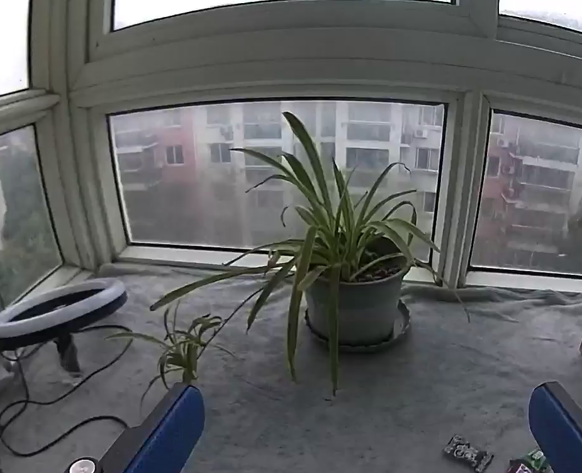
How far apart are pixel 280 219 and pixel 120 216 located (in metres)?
0.367

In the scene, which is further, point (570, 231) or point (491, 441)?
point (570, 231)

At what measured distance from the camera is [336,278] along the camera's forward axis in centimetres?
41.1

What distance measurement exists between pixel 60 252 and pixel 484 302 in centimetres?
85.3

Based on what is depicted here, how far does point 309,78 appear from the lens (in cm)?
52.7

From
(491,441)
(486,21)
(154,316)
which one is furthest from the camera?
(154,316)

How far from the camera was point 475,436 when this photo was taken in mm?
347

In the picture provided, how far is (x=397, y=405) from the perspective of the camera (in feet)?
1.335

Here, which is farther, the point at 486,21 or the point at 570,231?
the point at 570,231

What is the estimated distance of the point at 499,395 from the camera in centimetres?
39.5

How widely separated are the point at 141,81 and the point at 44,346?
0.460 m

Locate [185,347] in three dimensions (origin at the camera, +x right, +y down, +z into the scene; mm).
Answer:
(-131, 129, 441)

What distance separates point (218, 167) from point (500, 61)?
1.641 ft

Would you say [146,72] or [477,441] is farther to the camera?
[146,72]

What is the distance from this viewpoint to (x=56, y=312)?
45.3 centimetres

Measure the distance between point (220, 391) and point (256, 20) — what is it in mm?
518

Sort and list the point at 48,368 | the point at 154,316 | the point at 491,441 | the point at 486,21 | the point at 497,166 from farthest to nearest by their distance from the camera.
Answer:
1. the point at 154,316
2. the point at 497,166
3. the point at 48,368
4. the point at 486,21
5. the point at 491,441

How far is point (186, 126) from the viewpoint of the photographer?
0.681 meters

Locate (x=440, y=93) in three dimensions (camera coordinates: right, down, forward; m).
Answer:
(0.207, -0.213, 0.506)

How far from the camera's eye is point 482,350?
474mm

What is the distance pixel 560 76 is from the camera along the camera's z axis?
0.413 m

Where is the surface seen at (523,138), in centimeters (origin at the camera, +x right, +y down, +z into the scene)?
(36.4, -16.9, 52.7)

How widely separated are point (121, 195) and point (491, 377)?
77.1 cm
